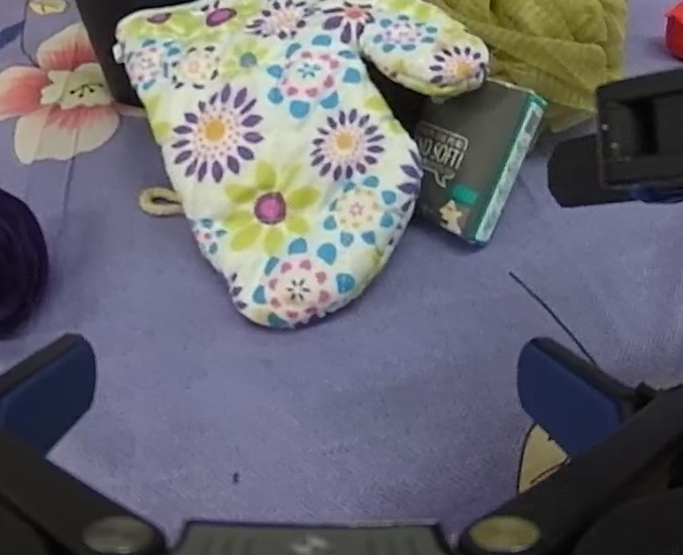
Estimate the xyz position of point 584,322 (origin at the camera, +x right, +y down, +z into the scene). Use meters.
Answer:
(0.088, 0.018, 0.230)

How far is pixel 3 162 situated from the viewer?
32.3 centimetres

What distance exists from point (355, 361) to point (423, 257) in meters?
0.055

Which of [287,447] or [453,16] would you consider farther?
[453,16]

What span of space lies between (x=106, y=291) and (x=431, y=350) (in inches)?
5.19

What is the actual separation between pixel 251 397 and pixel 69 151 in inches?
7.36

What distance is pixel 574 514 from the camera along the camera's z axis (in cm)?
6.8

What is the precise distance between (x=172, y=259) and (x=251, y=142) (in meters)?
0.062

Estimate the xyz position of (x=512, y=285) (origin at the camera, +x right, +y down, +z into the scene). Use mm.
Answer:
(65, 4, 248)

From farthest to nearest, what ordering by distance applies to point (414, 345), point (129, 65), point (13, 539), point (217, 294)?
point (129, 65), point (217, 294), point (414, 345), point (13, 539)

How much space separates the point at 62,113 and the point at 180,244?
144 mm

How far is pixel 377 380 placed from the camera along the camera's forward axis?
0.737 feet

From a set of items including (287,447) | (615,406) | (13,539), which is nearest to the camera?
(13,539)

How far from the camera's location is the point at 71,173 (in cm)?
31.2

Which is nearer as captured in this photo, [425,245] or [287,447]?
[287,447]

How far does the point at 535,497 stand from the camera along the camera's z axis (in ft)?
0.233

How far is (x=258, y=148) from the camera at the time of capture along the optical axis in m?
0.246

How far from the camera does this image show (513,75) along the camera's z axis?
257 mm

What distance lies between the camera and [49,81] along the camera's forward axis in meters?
0.380

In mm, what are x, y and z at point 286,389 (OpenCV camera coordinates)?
(-19, 39, 225)

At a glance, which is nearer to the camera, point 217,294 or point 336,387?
point 336,387

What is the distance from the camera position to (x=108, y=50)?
0.340 m

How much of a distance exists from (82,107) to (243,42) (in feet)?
0.486
